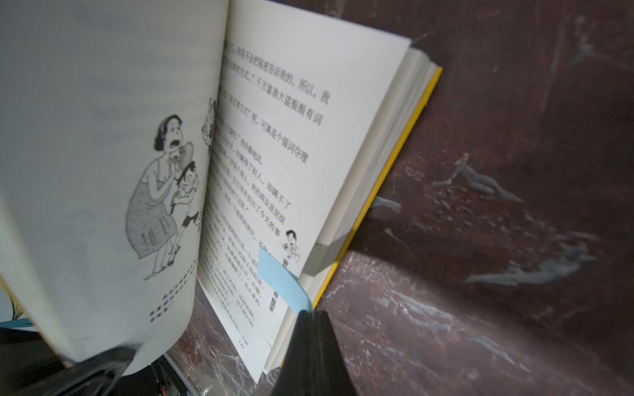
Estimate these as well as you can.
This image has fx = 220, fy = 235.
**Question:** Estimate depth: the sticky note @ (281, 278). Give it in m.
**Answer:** 0.115

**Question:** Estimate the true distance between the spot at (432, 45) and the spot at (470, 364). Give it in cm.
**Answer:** 12.5

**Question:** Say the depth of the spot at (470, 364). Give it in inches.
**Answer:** 3.8

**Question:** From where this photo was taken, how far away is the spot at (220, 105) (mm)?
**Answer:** 127

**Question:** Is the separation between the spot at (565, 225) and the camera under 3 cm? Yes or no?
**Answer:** no

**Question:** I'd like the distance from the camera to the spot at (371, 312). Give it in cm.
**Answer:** 12.3

